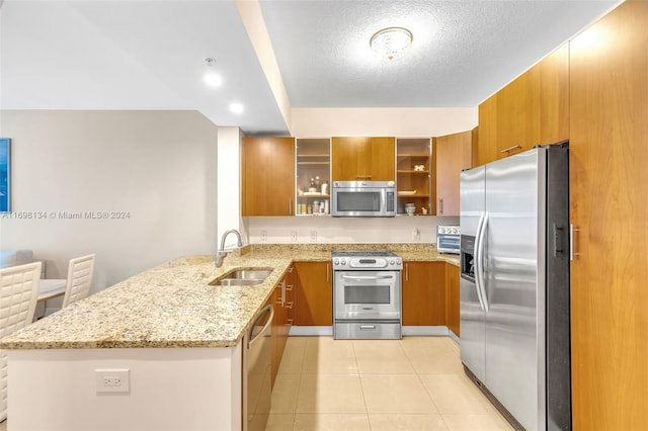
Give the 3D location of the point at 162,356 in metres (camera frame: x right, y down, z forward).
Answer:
(-0.63, 0.55, 1.10)

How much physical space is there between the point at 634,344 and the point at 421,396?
135 centimetres

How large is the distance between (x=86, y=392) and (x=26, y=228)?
3.92 metres

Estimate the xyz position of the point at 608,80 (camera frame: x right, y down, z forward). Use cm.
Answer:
(125, -59, 123)

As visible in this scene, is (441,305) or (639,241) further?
(441,305)

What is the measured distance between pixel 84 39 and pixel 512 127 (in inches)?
124

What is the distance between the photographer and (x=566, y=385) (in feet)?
4.83

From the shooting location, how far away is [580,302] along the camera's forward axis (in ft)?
4.52

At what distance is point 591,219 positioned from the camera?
1324 millimetres

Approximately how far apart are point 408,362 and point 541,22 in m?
2.82

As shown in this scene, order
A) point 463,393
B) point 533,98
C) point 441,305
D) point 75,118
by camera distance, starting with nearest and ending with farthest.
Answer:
1. point 533,98
2. point 463,393
3. point 441,305
4. point 75,118

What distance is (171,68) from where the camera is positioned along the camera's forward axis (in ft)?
6.06

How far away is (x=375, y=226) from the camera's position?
12.0 feet

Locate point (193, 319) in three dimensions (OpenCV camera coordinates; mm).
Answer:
(-595, 475, 1282)

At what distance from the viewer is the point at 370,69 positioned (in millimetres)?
2562

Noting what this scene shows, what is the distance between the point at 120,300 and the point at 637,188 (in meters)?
2.50

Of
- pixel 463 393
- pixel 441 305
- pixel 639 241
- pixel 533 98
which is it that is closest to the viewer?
pixel 639 241

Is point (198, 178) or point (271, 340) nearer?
point (271, 340)

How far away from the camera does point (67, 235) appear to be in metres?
3.66

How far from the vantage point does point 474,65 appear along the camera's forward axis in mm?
2504

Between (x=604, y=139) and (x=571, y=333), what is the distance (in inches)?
38.0

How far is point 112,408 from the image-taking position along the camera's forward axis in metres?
1.08
